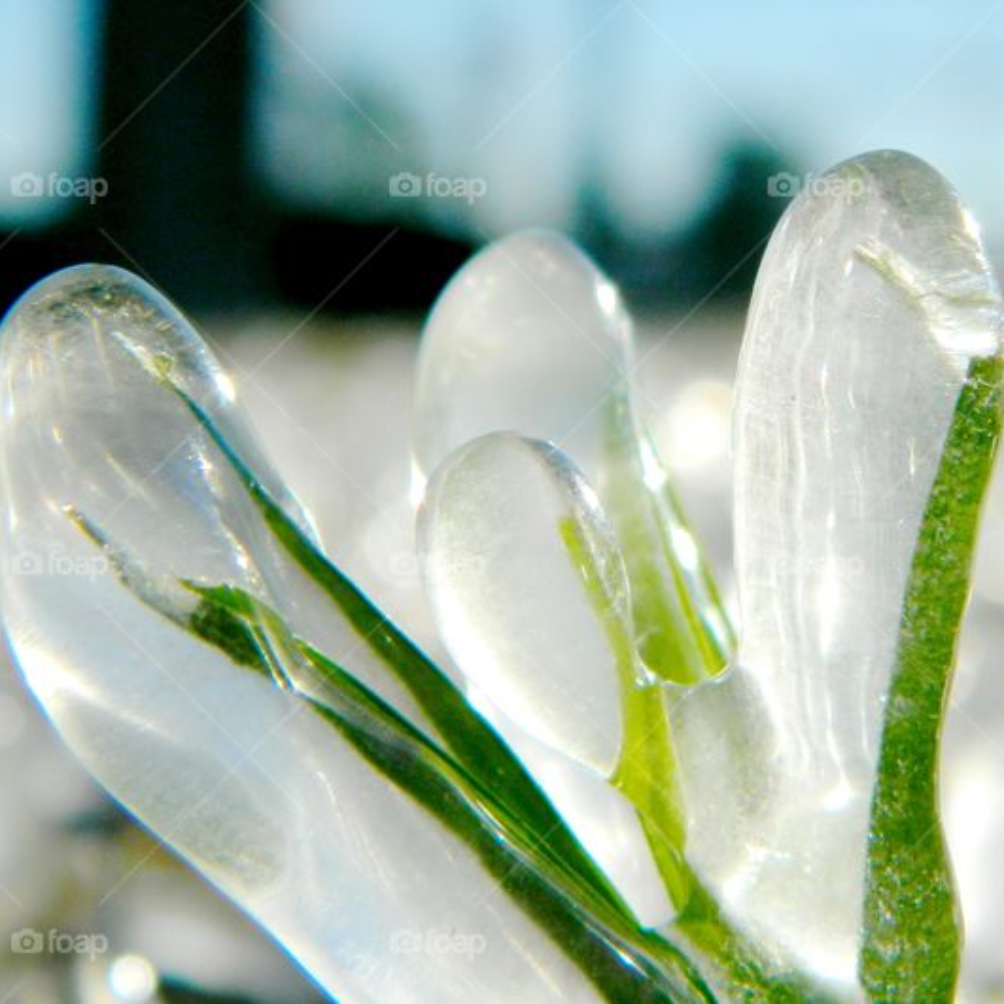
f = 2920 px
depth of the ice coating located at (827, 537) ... 11.6 cm
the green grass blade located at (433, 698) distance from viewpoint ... 11.8 cm
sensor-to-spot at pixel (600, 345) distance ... 13.7 cm
